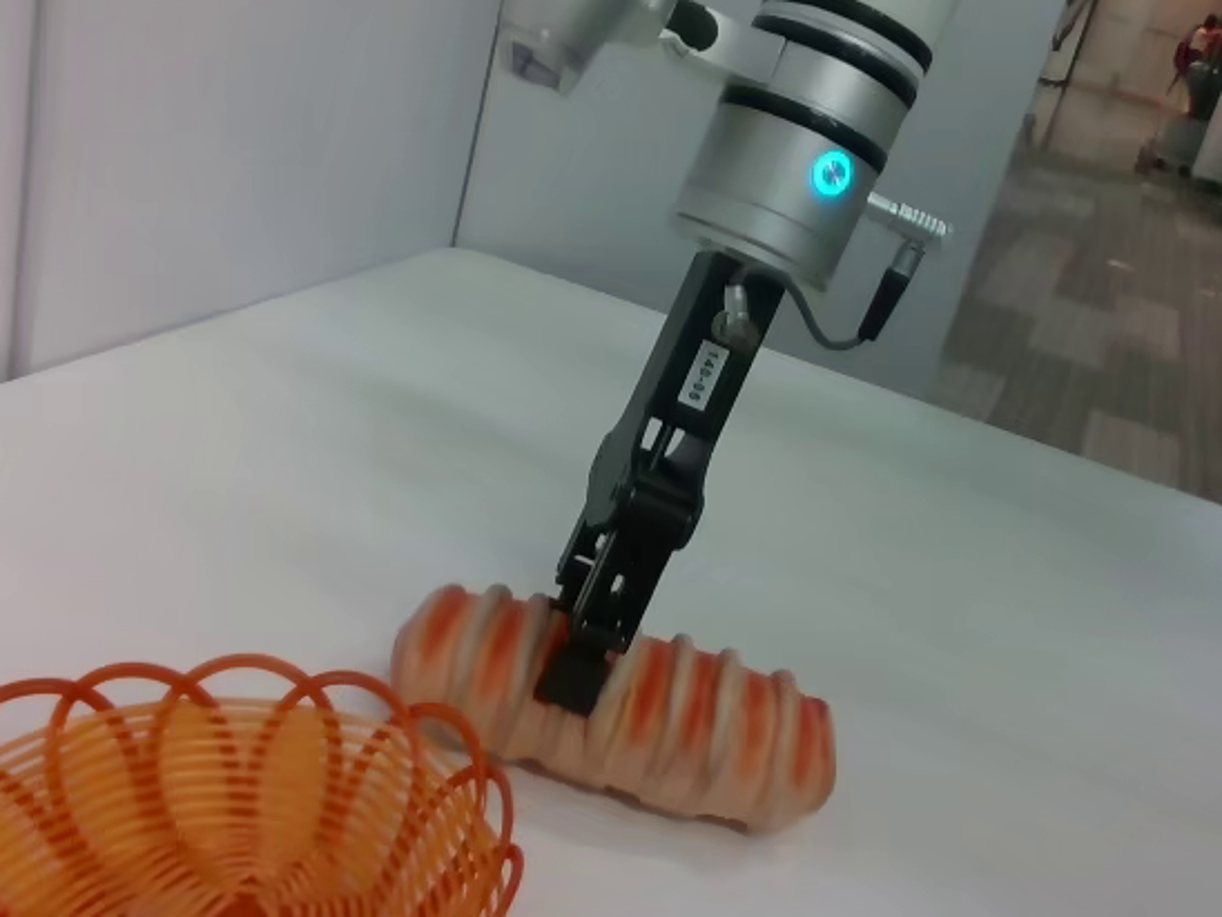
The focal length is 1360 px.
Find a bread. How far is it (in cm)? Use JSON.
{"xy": [692, 732], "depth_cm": 40.0}
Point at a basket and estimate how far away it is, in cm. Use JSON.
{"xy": [181, 804], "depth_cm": 34.5}
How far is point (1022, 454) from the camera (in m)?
0.81
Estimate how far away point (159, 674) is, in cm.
35.0
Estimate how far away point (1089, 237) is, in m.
4.99
